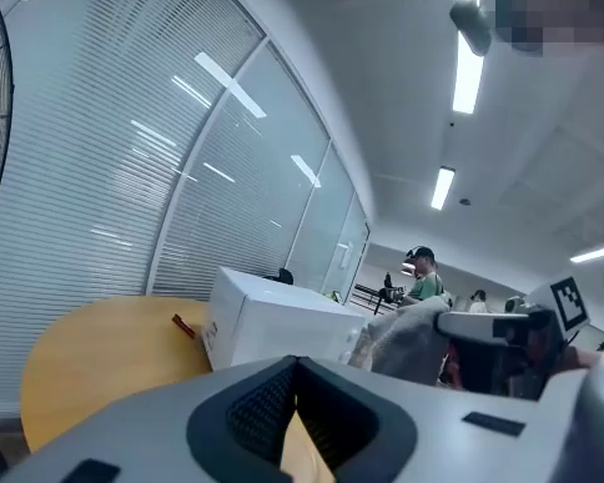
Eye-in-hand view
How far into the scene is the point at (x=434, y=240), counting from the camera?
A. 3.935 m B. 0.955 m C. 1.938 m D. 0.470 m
A.

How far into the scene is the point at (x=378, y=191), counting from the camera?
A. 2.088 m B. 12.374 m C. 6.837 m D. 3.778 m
D.

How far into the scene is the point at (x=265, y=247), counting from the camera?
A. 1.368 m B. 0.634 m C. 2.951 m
A.

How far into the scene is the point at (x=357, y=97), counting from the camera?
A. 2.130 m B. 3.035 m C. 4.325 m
A.

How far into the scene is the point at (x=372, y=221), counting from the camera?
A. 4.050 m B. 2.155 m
A.

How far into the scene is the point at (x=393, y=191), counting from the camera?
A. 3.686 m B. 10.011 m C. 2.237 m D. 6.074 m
A.

